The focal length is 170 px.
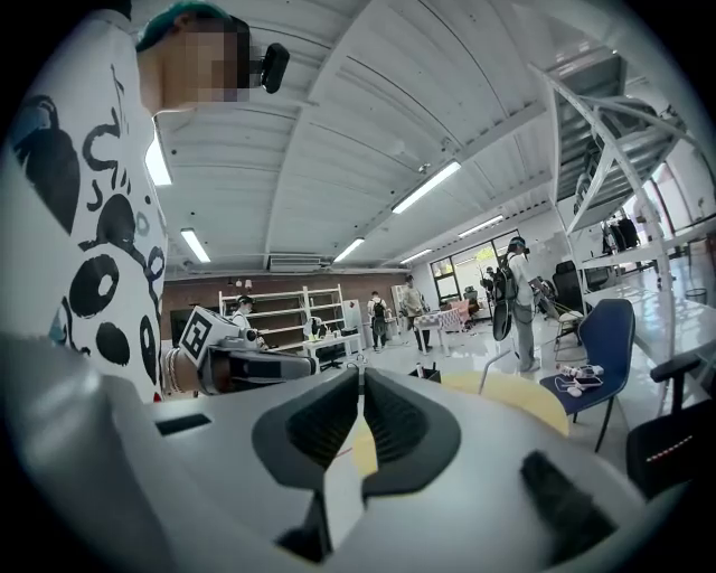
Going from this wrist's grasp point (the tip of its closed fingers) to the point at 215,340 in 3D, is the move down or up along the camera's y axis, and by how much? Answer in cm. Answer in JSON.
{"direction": "down", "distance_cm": 2.4}

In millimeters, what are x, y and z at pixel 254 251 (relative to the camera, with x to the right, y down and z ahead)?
(-2619, -849, 3734)

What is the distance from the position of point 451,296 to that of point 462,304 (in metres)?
0.445

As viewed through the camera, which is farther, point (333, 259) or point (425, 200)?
point (333, 259)

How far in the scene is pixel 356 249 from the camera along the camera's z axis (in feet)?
15.822

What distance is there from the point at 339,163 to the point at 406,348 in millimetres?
4197

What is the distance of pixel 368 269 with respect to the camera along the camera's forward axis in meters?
5.364

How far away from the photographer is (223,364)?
175 mm

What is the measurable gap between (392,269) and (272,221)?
3.830 metres

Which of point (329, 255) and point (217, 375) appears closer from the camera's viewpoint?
point (217, 375)

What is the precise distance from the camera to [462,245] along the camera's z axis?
4759 millimetres

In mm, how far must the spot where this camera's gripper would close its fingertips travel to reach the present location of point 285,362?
126

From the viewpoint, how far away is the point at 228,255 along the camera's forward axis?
134.48 inches

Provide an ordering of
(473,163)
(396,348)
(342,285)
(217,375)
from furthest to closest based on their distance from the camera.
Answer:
(342,285) > (396,348) > (473,163) > (217,375)

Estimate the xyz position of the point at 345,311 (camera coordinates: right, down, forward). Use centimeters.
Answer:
(-44.9, 75.6, 483.8)

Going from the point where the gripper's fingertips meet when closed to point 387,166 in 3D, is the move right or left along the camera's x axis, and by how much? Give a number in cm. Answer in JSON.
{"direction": "right", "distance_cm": 39.2}

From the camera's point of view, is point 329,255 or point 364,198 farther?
point 329,255

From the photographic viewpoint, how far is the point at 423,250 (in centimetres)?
499.1

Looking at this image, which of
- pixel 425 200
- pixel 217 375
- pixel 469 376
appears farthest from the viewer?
pixel 425 200

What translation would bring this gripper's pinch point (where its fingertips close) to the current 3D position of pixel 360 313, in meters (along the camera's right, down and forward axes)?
(0.012, 0.836, 5.137)

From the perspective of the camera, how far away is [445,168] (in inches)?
68.46

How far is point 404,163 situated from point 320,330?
9.778 ft

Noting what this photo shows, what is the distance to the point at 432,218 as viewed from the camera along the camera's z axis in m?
3.785

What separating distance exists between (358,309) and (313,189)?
11.708ft

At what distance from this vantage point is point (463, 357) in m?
2.591

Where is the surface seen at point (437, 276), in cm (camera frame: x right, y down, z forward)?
(238.9, -26.7, 495.0)

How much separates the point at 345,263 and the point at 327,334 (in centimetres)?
296.2
